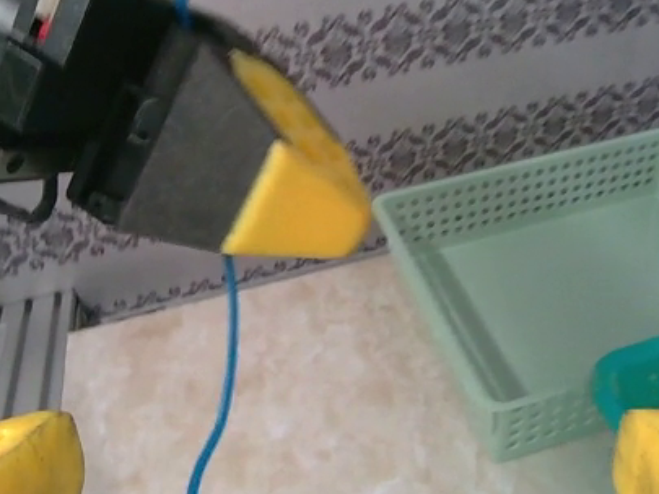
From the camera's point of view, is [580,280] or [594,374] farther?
[580,280]

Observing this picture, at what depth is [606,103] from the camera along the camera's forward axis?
0.70m

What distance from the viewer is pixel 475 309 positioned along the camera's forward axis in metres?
0.59

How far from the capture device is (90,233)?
639mm

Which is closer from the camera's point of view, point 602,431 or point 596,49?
point 602,431

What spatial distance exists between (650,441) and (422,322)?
0.51 meters

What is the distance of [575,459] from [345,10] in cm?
41.3

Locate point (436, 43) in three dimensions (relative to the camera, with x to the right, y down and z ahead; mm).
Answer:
(103, -197, 603)

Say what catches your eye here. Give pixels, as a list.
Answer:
- thin blue cable (231,358)

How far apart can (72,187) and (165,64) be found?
4.9 centimetres

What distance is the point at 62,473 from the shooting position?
0.305 feet

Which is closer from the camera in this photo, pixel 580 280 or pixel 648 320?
pixel 648 320

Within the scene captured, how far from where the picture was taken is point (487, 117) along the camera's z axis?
672 mm

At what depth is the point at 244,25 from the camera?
1.792 ft

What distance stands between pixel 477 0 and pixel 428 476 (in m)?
0.42

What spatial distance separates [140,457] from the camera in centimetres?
51.7

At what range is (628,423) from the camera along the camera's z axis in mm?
92

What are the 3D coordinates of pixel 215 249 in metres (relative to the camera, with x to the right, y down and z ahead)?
(-0.031, 0.001, 0.175)
